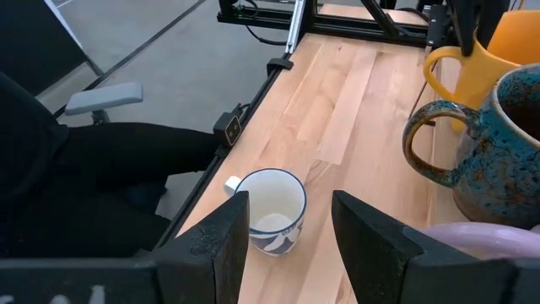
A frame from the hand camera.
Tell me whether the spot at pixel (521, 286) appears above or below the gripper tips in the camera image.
Below

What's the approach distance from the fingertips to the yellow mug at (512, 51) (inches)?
7.2 in

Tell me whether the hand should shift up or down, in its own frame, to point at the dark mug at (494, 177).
Down

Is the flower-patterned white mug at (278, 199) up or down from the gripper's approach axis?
Down

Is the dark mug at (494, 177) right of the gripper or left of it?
Right

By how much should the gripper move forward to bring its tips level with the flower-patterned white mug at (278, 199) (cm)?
18.6 cm

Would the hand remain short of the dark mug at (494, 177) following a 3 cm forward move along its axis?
Yes

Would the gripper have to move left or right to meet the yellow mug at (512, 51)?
Right

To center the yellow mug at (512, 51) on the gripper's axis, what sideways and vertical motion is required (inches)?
Right 8.8 in; up 2.2 in

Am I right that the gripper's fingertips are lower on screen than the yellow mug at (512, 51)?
Yes

